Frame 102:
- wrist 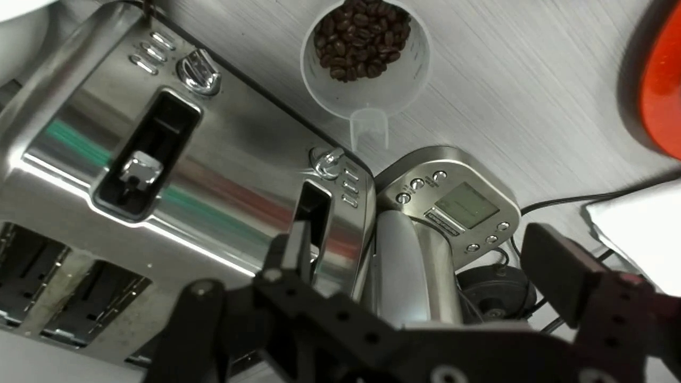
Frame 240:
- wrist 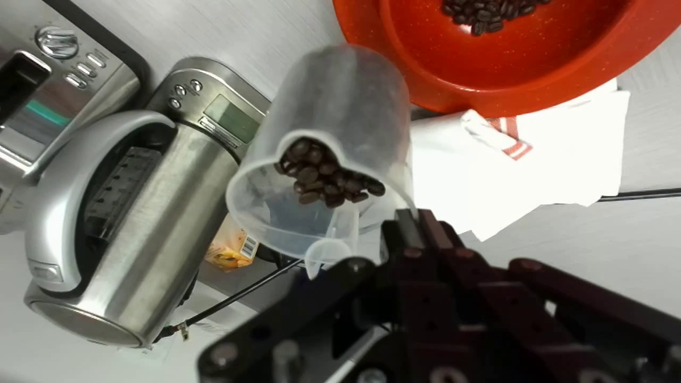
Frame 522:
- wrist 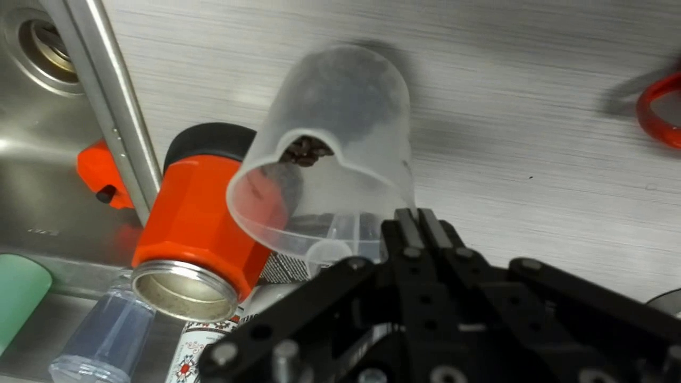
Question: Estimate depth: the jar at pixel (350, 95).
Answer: About 0.179 m

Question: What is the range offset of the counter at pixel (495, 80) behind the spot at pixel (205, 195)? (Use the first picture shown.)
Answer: About 0.084 m

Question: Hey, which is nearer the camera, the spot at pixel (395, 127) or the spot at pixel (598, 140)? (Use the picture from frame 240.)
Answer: The spot at pixel (395, 127)

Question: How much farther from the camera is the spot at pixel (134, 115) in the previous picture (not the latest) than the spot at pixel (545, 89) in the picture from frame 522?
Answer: 0.144 m

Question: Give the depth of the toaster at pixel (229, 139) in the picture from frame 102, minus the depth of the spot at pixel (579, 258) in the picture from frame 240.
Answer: -0.341 m

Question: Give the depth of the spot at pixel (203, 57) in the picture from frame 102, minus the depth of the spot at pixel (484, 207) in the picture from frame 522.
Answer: -0.056 m

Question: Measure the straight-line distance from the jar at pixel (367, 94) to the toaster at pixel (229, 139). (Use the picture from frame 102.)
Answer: About 0.105 m

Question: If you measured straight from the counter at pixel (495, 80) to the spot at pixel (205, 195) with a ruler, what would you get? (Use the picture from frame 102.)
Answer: About 0.255 m

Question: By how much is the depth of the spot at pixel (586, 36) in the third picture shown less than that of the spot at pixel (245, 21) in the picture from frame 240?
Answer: 0.157 m

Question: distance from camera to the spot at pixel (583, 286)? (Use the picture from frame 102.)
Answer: About 0.122 m

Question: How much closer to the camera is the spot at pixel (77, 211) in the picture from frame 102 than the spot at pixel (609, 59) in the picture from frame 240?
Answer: 0.110 m

